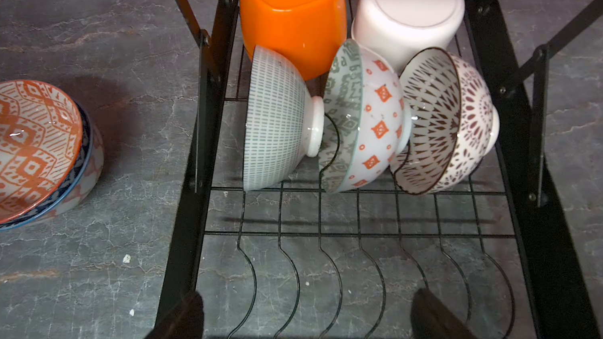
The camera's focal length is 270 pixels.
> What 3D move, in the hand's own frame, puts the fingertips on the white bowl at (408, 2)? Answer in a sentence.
Shift 102 millimetres to the right, 91 millimetres up and 228 millimetres forward.
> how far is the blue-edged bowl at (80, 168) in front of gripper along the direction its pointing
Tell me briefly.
131 millimetres along the approach axis.
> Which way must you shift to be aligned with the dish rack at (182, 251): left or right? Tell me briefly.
The dish rack? left.
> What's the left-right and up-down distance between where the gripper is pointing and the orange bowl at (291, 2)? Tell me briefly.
Jog 8 millimetres to the left and 91 millimetres up.
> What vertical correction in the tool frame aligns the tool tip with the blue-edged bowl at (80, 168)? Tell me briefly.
It's 23 millimetres down in the gripper's frame.
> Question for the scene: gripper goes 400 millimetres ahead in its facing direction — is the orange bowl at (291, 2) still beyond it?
no
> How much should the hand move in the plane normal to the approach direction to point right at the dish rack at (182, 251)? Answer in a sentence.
Move the gripper 88 millimetres to the left and 64 millimetres down.
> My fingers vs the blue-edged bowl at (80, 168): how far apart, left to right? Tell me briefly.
For the blue-edged bowl at (80, 168): 181 millimetres to the left.
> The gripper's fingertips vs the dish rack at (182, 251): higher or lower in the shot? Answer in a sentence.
The gripper's fingertips are lower in the shot.
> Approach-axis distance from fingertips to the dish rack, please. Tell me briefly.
That'd be 87 millimetres.
